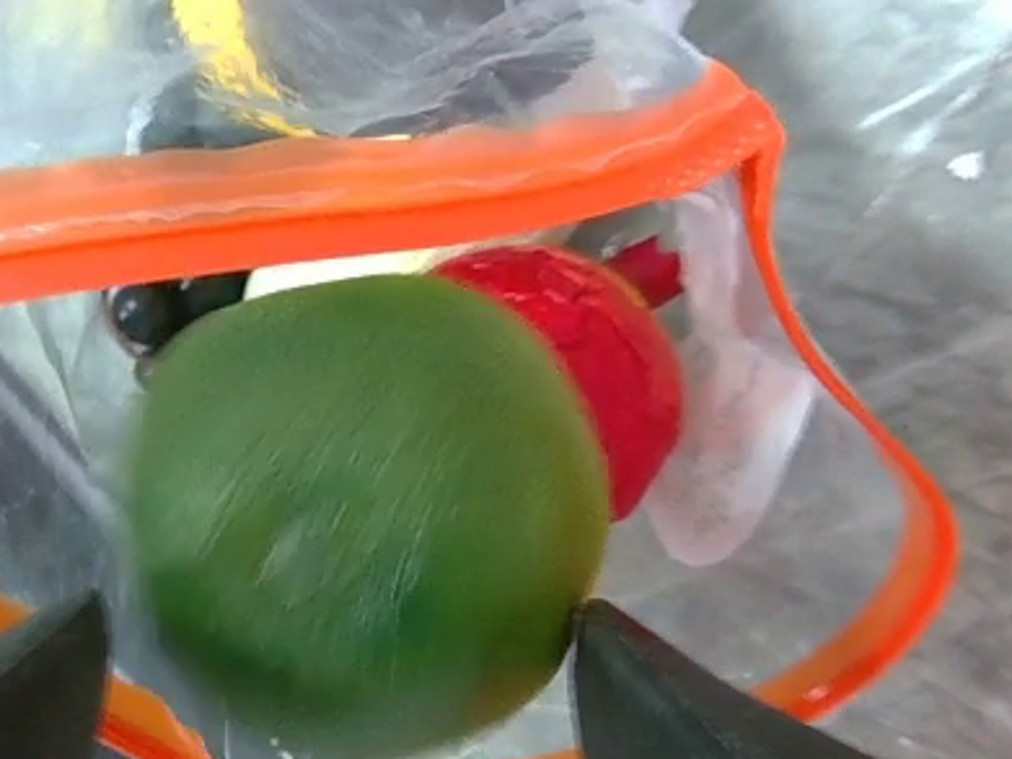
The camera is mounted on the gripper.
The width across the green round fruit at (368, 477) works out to 6 centimeters.
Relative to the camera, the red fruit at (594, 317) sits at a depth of 20 centimeters.
